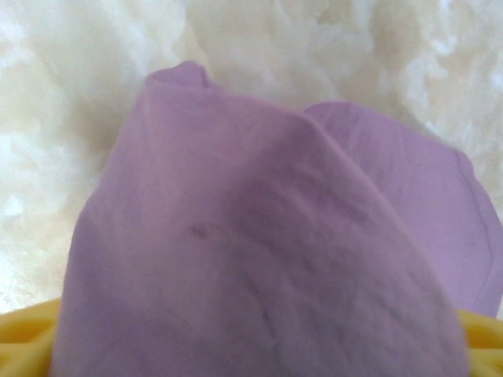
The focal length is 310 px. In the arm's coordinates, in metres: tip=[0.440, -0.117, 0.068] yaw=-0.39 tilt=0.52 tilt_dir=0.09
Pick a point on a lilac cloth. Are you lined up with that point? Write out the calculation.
Lilac cloth: at (257, 278)
Going straight down, the gripper lands at: (197, 245)
Gap right in the image ≈ -0.011 m (measured parallel to the ground, though from here the point appears right of the landing spot)
Gap up in the image ≈ 0.024 m (measured parallel to the ground, though from here the point appears below the landing spot)
Image right, in the arm's axes = (cos(yaw), sin(yaw)) = (cos(-0.39), sin(-0.39)) = (0.925, -0.380)
Image up, in the arm's axes = (-sin(yaw), cos(yaw)) = (0.380, 0.925)
Move = gap right × image right + gap up × image up = -0.011 × (0.925, -0.380) + 0.024 × (0.380, 0.925) = (-0.001, 0.026) m
Target = tip + move = (0.440, -0.117) + (-0.001, 0.026) = (0.439, -0.091) m
Length of the move = √((-0.001)² + 0.026²) = 0.026 m
Lined up (within 0.02 m)? 0.026 ≥ 0.02, so no
